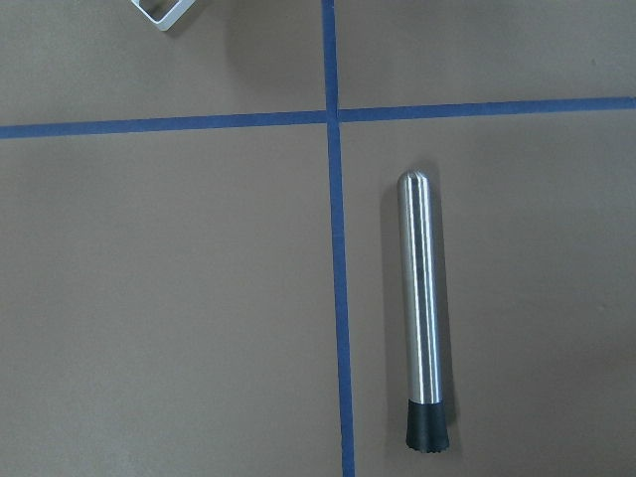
Operator: From the camera, how far is pixel (417, 57)?
A. 36 cm
B. 53 cm
Robot: A.
Operator: From the camera, how far is pixel (607, 64)?
A. 19 cm
B. 36 cm
C. 68 cm
Robot: B.
Operator: From the camera, how far is pixel (385, 95)?
A. 53 cm
B. 36 cm
Robot: B.
Operator: From the camera, how far is pixel (330, 97)?
A. 36 cm
B. 63 cm
C. 110 cm
Robot: A.
